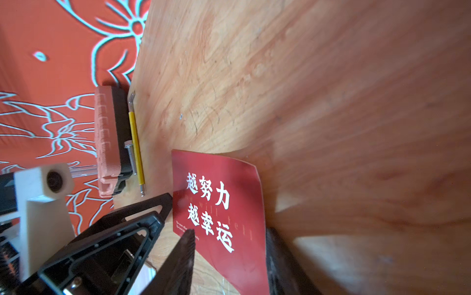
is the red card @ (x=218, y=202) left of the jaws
Yes
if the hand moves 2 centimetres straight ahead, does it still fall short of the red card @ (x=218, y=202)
Yes
